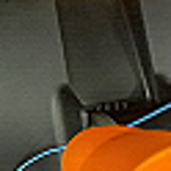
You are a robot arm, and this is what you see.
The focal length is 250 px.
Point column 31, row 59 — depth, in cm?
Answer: 43.5 centimetres
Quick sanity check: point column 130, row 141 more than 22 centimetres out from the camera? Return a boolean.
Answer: False
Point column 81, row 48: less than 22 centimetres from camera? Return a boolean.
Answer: False
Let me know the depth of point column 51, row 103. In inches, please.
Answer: 17.5 inches
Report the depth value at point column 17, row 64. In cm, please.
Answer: 42.2 centimetres
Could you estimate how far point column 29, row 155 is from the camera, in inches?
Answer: 16.4 inches
